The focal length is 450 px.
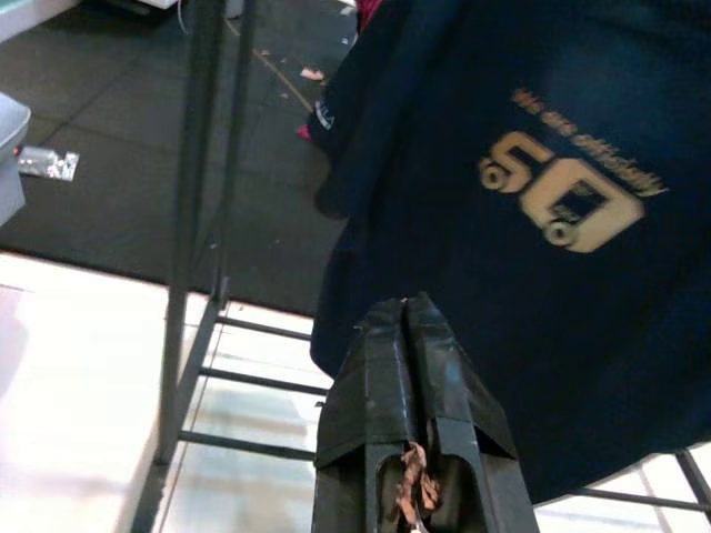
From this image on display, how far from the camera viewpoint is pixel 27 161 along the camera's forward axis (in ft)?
3.438

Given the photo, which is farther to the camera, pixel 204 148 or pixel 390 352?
pixel 204 148

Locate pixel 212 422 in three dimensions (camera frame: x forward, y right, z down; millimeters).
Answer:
(783, -251, 283)

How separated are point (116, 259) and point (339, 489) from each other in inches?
40.23

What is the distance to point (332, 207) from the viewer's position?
438 millimetres

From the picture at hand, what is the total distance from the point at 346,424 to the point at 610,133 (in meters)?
0.324

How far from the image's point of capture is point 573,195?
1.101 ft

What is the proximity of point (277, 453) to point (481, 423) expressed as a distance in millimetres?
673

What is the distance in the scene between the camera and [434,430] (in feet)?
0.212

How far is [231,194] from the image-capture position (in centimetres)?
67.9

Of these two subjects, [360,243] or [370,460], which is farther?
[360,243]

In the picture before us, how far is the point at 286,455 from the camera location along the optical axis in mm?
675

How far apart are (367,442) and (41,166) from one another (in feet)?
4.155

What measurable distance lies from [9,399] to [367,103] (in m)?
0.743

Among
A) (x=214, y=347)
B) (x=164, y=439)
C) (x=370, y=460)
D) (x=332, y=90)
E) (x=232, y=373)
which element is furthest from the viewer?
(x=214, y=347)

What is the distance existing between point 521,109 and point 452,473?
1.118ft

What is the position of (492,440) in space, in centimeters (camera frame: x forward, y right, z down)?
(6.7, 2.0, 2.7)

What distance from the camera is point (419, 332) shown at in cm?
8.3

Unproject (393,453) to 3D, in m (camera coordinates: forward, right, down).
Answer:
(0.064, 0.005, 0.028)

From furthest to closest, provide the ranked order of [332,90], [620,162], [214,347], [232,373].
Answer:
[214,347], [232,373], [332,90], [620,162]

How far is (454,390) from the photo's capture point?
7.1 centimetres

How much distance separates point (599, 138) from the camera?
0.319 m

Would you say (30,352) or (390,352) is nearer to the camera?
(390,352)
